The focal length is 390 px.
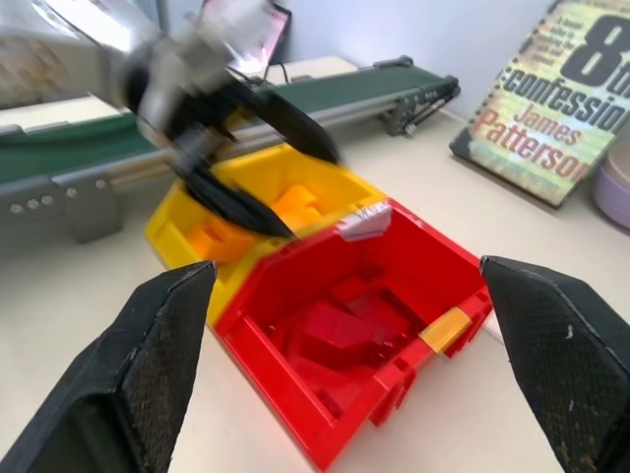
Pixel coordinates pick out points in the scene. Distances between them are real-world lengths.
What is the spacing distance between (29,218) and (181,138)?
0.605ft

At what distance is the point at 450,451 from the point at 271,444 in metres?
0.125

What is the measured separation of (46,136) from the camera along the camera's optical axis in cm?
36.9

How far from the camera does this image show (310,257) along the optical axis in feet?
0.988

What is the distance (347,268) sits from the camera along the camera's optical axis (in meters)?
0.348

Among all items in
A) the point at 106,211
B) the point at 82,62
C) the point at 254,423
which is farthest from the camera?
the point at 106,211

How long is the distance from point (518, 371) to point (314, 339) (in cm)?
22.1

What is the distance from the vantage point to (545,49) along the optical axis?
54.5 cm

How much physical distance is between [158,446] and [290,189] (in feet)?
1.201

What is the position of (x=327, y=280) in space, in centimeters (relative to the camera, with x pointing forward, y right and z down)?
(33.5, 1.3, 4.0)

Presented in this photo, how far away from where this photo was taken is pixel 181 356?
0.255ft

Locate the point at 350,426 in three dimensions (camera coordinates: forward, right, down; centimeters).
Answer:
(22.2, 2.2, 11.1)

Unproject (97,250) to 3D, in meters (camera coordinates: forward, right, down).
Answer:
(0.361, -0.202, 0.016)

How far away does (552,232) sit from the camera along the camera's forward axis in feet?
1.621

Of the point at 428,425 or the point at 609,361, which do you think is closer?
the point at 609,361

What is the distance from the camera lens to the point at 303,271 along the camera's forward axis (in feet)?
0.999

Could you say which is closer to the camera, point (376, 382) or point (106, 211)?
point (376, 382)

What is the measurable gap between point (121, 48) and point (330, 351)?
0.242 metres

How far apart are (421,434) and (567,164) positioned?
1.362 feet

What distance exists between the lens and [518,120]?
21.39 inches

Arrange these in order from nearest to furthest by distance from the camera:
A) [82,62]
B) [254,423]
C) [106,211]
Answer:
[82,62] → [254,423] → [106,211]

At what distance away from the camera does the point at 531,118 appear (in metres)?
0.536

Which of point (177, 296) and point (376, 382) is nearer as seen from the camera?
point (177, 296)
